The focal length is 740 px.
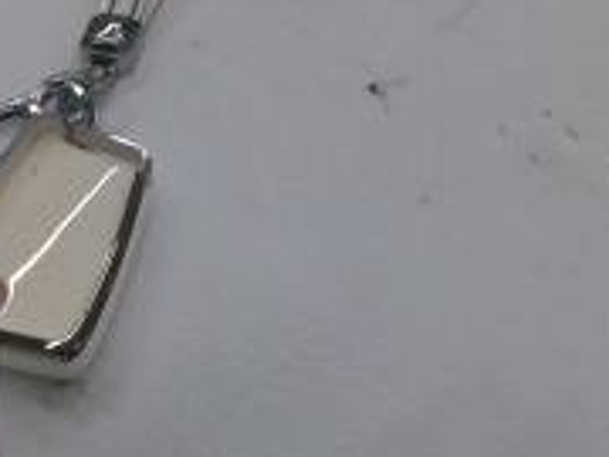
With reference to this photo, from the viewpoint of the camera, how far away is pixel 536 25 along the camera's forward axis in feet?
0.842

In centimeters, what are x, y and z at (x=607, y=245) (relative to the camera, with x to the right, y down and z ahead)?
(8.0, 0.5, 20.2)

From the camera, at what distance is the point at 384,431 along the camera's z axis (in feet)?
0.534

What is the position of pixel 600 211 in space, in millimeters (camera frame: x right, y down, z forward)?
(80, -4, 209)

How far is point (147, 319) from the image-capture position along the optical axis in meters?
0.173

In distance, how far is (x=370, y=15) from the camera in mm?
250

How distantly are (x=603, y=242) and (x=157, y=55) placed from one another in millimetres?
140

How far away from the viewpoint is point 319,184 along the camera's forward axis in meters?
0.204

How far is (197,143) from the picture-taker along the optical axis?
8.21 inches

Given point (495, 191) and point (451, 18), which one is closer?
point (495, 191)

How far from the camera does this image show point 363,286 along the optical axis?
185 millimetres

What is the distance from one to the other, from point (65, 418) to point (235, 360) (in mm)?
40

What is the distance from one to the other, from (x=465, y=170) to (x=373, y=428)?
0.273 feet

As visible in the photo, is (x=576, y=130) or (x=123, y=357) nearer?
(x=123, y=357)

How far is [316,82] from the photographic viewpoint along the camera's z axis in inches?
8.99

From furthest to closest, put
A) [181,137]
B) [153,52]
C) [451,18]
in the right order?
[451,18] → [153,52] → [181,137]

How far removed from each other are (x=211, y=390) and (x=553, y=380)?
8.0cm
